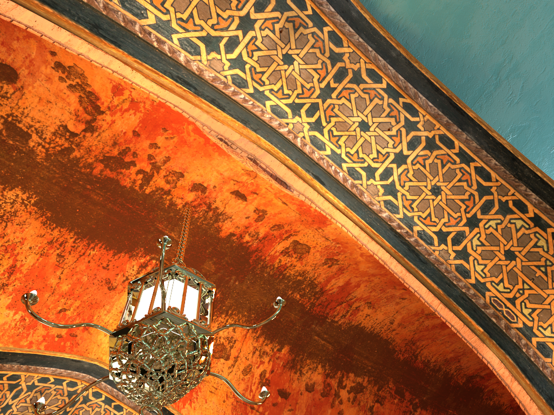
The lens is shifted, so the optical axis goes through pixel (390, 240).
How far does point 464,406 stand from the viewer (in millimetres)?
6285

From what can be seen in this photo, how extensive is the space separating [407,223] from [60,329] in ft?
8.82

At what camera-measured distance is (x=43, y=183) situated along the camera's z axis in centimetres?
357

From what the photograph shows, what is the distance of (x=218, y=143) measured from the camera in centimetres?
328

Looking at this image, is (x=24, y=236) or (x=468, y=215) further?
(x=24, y=236)

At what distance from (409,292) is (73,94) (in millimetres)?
3381

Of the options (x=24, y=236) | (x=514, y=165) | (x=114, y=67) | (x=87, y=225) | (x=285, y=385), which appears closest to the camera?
(x=114, y=67)

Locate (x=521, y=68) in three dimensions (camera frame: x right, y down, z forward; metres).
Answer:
(1.01, -1.34, 3.58)

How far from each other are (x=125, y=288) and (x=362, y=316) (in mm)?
2379

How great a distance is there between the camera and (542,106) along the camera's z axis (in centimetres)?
379

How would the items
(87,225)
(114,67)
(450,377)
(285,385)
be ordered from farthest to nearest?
(450,377), (285,385), (87,225), (114,67)

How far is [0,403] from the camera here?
3.32 meters

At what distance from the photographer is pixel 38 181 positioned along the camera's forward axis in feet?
11.7

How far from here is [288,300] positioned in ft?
15.6

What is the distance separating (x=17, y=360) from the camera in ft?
10.4

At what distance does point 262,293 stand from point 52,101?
2.33 m

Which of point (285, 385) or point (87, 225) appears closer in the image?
point (87, 225)

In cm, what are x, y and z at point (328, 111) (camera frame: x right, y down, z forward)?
(-43, -89, 319)

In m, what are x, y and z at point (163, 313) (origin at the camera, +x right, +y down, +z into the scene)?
(-1.05, 0.34, 2.17)

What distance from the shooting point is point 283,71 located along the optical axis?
9.73 feet

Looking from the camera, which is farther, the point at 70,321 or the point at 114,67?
the point at 70,321

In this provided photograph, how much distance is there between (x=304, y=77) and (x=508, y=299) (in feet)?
6.75

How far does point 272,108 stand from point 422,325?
323cm
